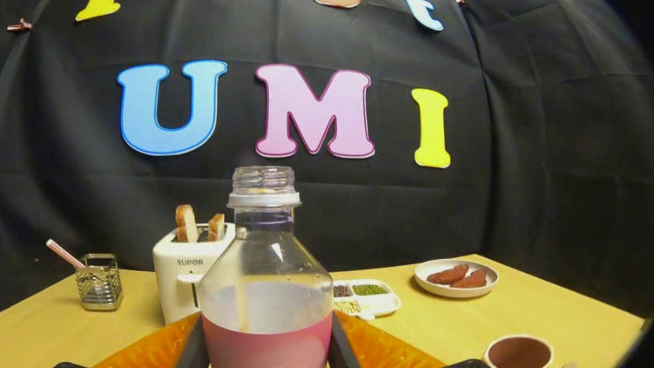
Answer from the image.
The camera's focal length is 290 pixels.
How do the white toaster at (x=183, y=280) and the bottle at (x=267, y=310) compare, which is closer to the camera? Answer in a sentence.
Comparing the white toaster at (x=183, y=280) with the bottle at (x=267, y=310), the nearer to the camera is the bottle.
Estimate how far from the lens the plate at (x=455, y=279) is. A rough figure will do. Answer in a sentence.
The plate at (x=455, y=279) appears at a camera distance of 0.59 metres.
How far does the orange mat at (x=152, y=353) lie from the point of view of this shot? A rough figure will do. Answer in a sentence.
The z-distance from the camera to the orange mat at (x=152, y=353) is 0.08 metres.
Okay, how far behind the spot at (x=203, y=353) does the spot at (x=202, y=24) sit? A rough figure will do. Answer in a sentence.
Along the optical axis, the spot at (x=202, y=24) is offset behind the spot at (x=203, y=353) by 0.59 metres.
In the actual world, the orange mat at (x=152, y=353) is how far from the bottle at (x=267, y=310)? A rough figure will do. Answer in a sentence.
As the crow flies, the orange mat at (x=152, y=353) to the bottle at (x=267, y=310) is 0.05 metres.
